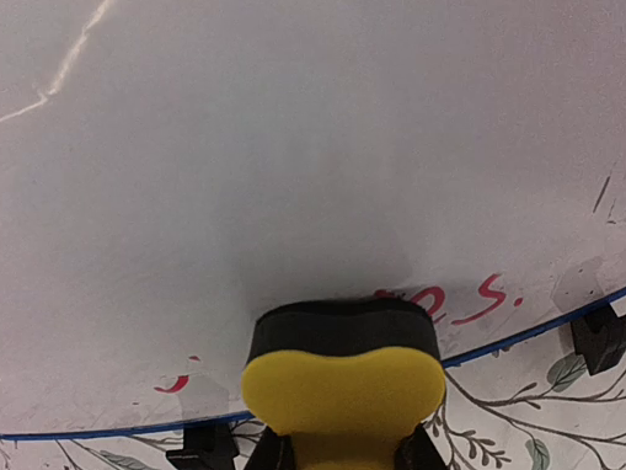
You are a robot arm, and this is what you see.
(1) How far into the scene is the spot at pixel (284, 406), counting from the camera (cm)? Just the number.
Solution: 7.6
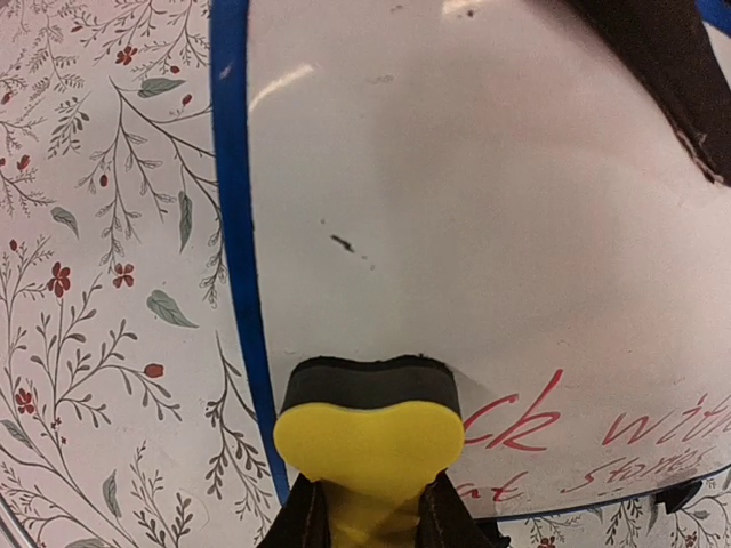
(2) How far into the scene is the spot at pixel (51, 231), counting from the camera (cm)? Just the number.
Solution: 18.0
